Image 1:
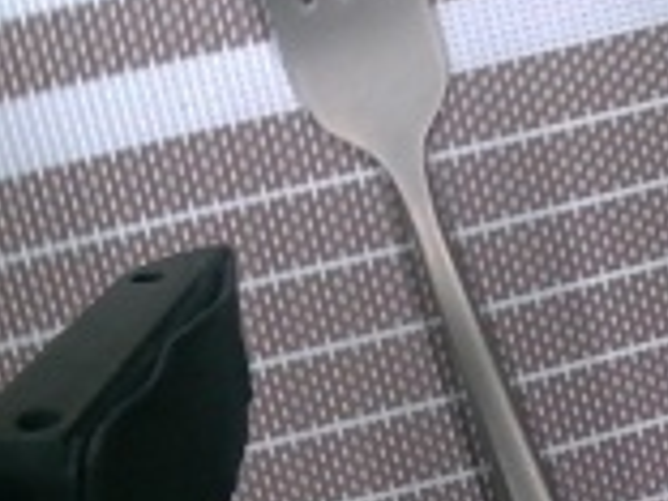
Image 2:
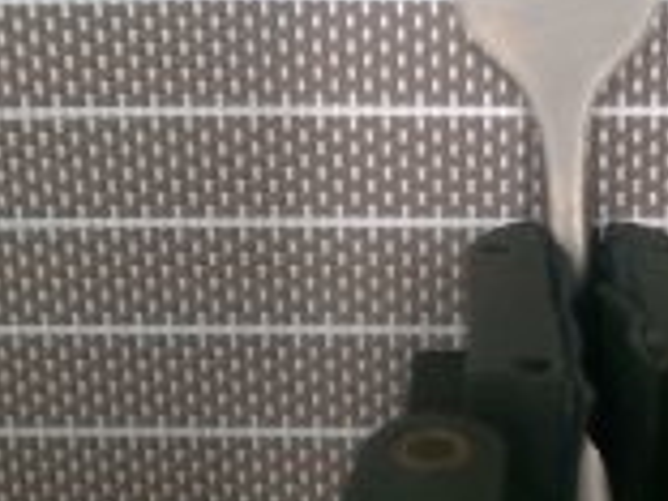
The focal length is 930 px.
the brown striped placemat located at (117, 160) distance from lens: 11.2 cm
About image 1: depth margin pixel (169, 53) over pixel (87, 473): 8.0 cm
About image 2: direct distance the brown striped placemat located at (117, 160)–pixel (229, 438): 3.6 cm
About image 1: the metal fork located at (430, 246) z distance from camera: 14.6 cm
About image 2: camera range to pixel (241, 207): 11.1 cm
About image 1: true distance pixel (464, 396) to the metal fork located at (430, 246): 2.5 cm
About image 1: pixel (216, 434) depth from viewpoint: 9.0 cm
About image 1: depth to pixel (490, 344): 14.7 cm
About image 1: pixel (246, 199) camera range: 15.0 cm
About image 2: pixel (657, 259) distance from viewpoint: 8.3 cm
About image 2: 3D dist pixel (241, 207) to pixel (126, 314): 1.9 cm
